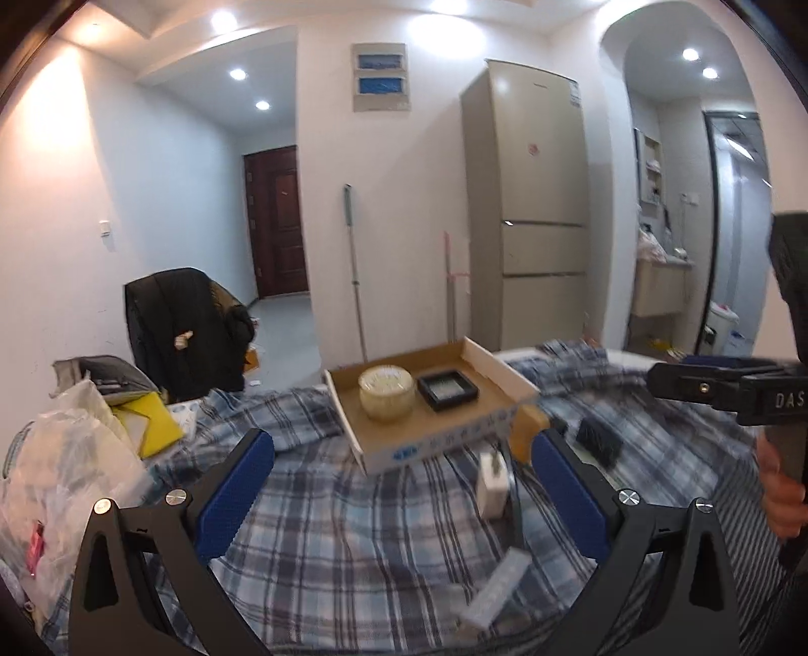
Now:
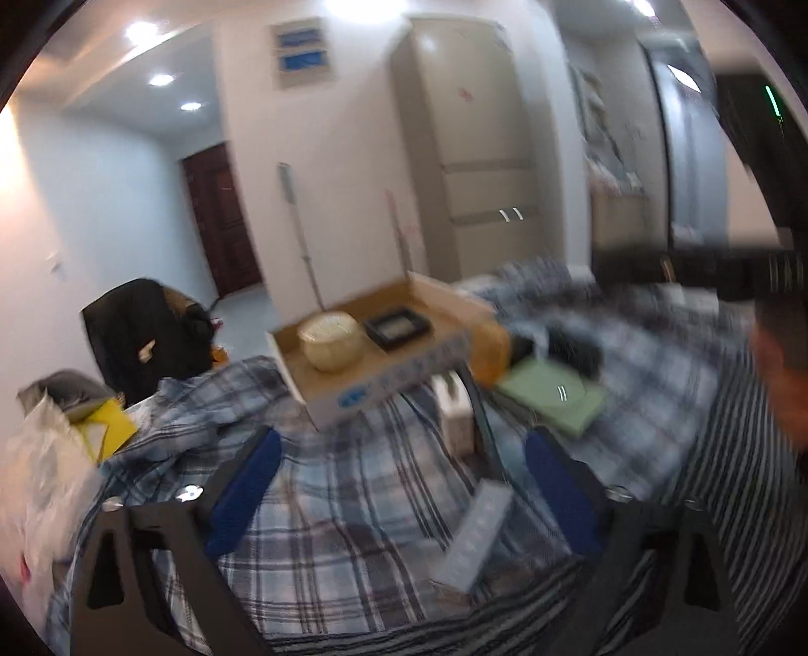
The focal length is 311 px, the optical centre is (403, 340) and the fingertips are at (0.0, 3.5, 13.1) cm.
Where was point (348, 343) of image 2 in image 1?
[403, 399]
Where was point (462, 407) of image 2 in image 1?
[502, 484]
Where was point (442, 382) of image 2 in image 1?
[488, 459]
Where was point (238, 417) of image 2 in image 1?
[289, 446]
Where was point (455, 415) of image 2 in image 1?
[494, 489]
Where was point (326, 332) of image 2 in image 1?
[385, 384]
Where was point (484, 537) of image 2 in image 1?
[504, 591]
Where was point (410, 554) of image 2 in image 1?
[438, 594]
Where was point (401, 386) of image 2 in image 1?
[446, 448]
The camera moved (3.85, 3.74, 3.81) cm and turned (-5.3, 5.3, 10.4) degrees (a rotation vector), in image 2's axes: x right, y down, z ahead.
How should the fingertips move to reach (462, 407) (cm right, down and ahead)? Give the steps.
Same point in image 1: (502, 484)
Lens distortion: too large to triangulate
Depth by eye: about 21.7 cm
Right of the camera: about 4.3 cm
Down from the camera: about 4.8 cm
Offset = (right, down, depth) - fingertips = (4.3, 4.8, 21.7) - (0.0, 3.5, 13.1) = (4.3, 1.3, 8.6) cm
Between the fingers? no
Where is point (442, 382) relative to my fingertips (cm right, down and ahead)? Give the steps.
Same point in image 1: (488, 459)
Lens distortion: too large to triangulate
Depth by eye: about 24.4 cm
Right of the camera = (x - centre x) * depth / focal length = (442 - 403) * 24.4 / 311 = 3.1 cm
Down from the camera = (y - centre y) * depth / focal length = (382 - 340) * 24.4 / 311 = 3.3 cm
Offset = (right, down, depth) - fingertips = (3.1, 3.3, 24.4) - (0.0, 3.5, 13.1) = (3.1, -0.2, 11.3) cm
Between the fingers? no
